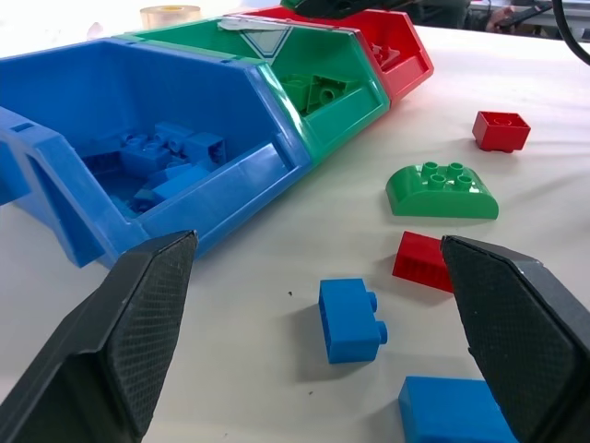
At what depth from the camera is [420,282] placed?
6.99 inches

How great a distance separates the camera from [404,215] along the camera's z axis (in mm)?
221

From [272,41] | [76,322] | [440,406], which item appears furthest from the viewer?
[272,41]

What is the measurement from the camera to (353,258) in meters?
0.19

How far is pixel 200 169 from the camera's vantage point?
205 mm

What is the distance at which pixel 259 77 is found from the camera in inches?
8.01

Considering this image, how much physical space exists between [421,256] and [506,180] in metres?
0.13

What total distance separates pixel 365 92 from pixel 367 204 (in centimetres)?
10.5

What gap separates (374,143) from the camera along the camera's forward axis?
0.984 ft

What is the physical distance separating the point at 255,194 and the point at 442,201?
0.369 ft

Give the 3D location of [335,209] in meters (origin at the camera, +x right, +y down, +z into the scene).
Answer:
(0.025, -0.008, 0.226)

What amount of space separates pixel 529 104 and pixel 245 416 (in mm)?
406

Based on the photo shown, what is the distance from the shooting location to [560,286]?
0.223 feet

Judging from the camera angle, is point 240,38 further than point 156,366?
Yes

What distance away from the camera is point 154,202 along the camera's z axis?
0.20 m

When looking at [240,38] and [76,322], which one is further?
[240,38]

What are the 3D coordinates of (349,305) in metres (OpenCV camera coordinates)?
(0.023, 0.034, 0.149)

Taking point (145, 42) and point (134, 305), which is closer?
point (134, 305)

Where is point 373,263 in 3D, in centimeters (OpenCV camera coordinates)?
(4.1, 2.1, 18.9)

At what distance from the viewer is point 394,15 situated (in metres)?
0.38

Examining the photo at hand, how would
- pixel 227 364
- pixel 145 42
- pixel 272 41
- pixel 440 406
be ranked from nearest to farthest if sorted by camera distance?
pixel 440 406 < pixel 227 364 < pixel 145 42 < pixel 272 41

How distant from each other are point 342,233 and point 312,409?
4.00 inches

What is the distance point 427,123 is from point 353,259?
20.5cm
